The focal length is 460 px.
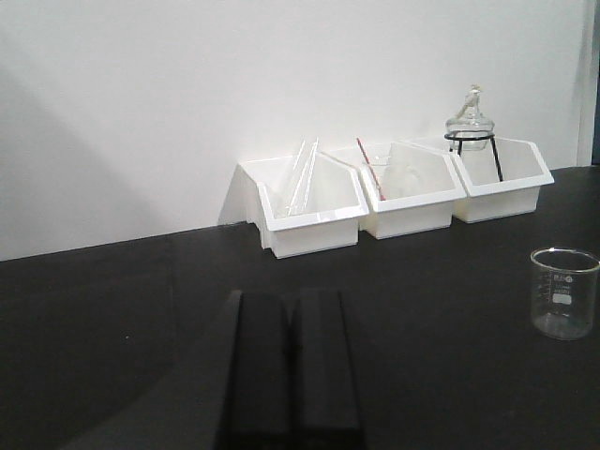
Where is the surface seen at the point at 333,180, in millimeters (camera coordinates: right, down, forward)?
(72, -39, 765)

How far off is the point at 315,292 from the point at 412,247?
1.944ft

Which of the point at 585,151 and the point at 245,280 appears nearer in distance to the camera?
the point at 245,280

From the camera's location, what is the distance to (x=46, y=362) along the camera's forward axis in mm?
474

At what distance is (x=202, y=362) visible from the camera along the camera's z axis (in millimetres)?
87

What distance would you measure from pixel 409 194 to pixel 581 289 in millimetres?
424

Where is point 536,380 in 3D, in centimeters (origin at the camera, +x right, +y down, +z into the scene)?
(20.5, 14.6, 38.6)

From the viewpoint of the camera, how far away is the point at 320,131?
0.867m

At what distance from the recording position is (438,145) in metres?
0.914

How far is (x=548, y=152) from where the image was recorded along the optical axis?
102.0 centimetres

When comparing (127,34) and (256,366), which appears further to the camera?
(127,34)

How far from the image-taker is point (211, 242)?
774 millimetres

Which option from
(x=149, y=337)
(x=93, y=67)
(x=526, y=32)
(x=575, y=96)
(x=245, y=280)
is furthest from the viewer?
(x=575, y=96)

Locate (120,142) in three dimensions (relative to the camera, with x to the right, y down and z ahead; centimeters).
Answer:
(-28.3, -10.4, 77.7)

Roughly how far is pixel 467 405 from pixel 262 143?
1.901 ft

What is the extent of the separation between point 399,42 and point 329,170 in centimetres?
29.1

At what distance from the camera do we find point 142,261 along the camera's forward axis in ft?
2.361

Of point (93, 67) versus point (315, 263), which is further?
point (93, 67)

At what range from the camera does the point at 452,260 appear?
0.624 m

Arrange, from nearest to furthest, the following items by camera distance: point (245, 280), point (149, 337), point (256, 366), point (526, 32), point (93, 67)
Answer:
point (256, 366) < point (149, 337) < point (245, 280) < point (93, 67) < point (526, 32)

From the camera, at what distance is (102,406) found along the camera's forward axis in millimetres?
402

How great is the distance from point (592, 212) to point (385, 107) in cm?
39.0

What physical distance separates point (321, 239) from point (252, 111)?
0.283m
